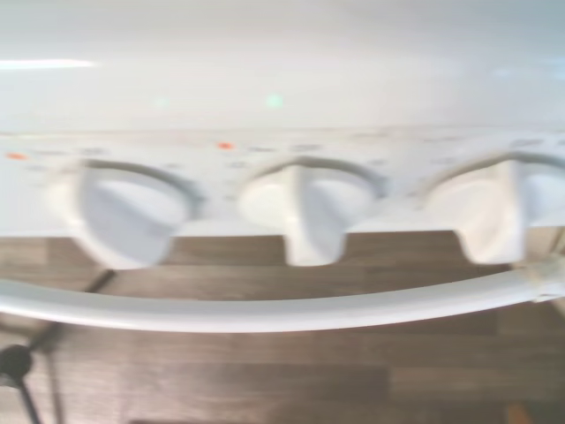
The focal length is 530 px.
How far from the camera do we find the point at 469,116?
0.514 ft

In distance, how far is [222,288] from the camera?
3.600 feet

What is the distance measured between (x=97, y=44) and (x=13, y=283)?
0.209 meters

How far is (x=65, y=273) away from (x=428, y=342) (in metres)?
0.759

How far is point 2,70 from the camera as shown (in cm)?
14.1

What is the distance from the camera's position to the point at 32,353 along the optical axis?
3.570 ft

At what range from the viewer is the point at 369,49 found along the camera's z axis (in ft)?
0.452

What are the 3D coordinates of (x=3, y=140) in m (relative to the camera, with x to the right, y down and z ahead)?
(-0.090, -0.023, 0.168)

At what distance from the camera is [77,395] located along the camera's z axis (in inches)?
43.16

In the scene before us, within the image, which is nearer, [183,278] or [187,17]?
[187,17]

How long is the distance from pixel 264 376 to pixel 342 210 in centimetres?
95.3

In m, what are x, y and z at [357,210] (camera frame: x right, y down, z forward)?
(0.025, -0.002, 0.195)

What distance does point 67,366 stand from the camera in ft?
3.588

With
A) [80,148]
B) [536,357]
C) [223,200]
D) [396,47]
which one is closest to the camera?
[396,47]

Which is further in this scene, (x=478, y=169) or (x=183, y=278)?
(x=183, y=278)

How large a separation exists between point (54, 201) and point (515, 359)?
107.2 cm

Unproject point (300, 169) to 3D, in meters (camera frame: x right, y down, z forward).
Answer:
(0.004, -0.015, 0.174)

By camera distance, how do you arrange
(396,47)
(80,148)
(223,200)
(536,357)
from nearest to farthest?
1. (396,47)
2. (80,148)
3. (223,200)
4. (536,357)

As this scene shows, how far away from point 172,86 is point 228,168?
4.5 cm

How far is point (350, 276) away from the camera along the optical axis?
1091mm

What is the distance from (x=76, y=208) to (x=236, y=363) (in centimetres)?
96.2

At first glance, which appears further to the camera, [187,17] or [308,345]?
[308,345]

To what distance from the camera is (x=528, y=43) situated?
0.451 ft
